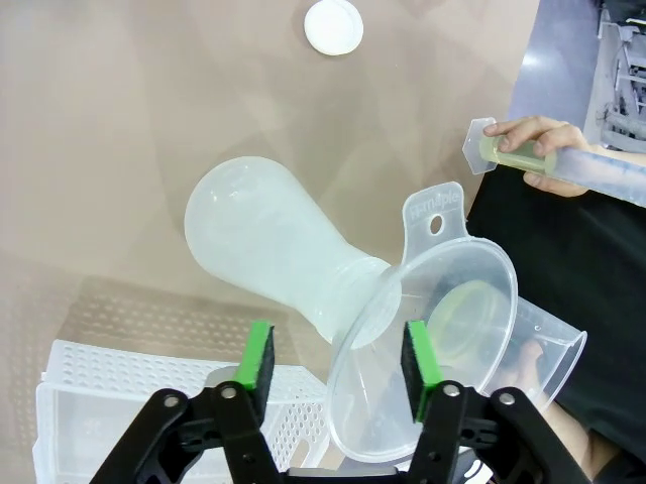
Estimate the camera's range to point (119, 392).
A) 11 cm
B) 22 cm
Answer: B
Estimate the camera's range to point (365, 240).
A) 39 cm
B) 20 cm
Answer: A
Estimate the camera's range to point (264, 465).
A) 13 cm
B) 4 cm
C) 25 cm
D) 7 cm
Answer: D
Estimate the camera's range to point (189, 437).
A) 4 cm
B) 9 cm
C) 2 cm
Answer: B
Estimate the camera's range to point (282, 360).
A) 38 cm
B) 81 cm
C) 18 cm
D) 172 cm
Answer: A
